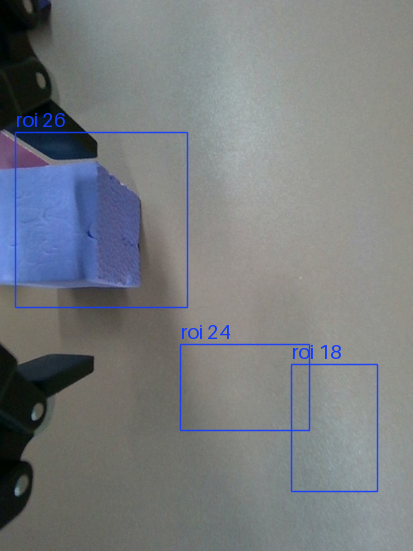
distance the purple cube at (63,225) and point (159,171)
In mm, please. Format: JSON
{"value_mm": 80}
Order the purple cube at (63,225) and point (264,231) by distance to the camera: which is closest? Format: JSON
{"value": "purple cube at (63,225)"}
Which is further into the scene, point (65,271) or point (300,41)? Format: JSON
{"value": "point (300,41)"}
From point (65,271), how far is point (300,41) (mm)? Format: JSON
{"value_mm": 195}
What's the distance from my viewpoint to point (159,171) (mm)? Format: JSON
{"value_mm": 215}
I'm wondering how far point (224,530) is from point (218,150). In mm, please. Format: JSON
{"value_mm": 226}
